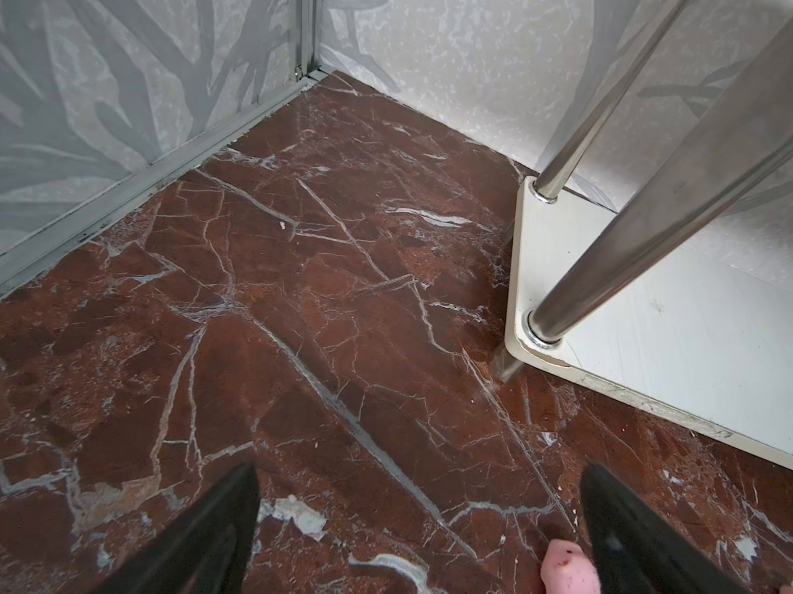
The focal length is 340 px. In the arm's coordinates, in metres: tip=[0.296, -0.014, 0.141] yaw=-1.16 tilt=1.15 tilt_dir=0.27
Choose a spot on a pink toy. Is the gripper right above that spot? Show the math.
Pink toy: at (569, 574)
Spot straight below the gripper: (348, 534)
Error right in the image ~ 0.126 m
Error up in the image ~ -0.018 m
Image right, in the arm's axes = (cos(yaw), sin(yaw)) = (cos(-1.16), sin(-1.16)) = (0.399, -0.917)
Image up, in the arm's axes = (-sin(yaw), cos(yaw)) = (0.917, 0.399)
Move = error right * image right + error up * image up = 0.126 * (0.399, -0.917) + (-0.018) * (0.917, 0.399) = (0.034, -0.123) m
Target = tip + move = (0.296, -0.014) + (0.034, -0.123) = (0.330, -0.137) m
Length of the move = sqrt(0.034**2 + (-0.123)**2) = 0.128 m
Lined up (within 0.02 m)? 0.128 >= 0.02, so no
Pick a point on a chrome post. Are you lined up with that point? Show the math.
Chrome post: at (689, 193)
Spot straight below the gripper: (348, 534)
Error right in the image ~ 0.100 m
Error up in the image ~ 0.097 m
Image right, in the arm's axes = (cos(yaw), sin(yaw)) = (cos(-1.16), sin(-1.16)) = (0.399, -0.917)
Image up, in the arm's axes = (-sin(yaw), cos(yaw)) = (0.917, 0.399)
Move = error right * image right + error up * image up = 0.100 * (0.399, -0.917) + 0.097 * (0.917, 0.399) = (0.129, -0.053) m
Target = tip + move = (0.296, -0.014) + (0.129, -0.053) = (0.425, -0.067) m
Length of the move = sqrt(0.129**2 + (-0.053)**2) = 0.139 m
Lined up (within 0.02 m)? 0.139 >= 0.02, so no
